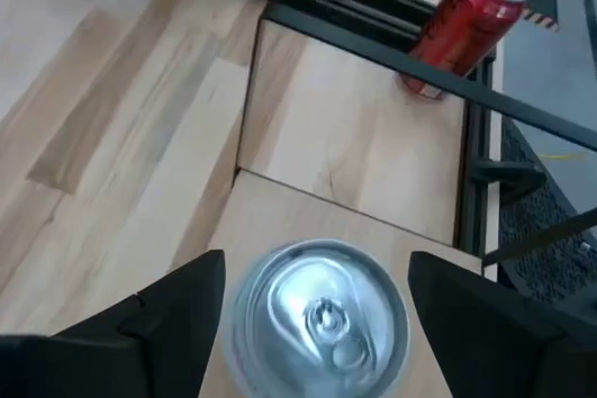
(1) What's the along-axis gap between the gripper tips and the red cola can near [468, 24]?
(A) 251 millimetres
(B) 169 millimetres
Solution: (A) 251 millimetres
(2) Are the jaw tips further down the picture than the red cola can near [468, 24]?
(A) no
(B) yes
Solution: (B) yes
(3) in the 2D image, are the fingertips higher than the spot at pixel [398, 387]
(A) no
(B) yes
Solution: (B) yes
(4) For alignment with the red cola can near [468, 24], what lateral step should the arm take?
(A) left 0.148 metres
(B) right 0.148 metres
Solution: (B) right 0.148 metres
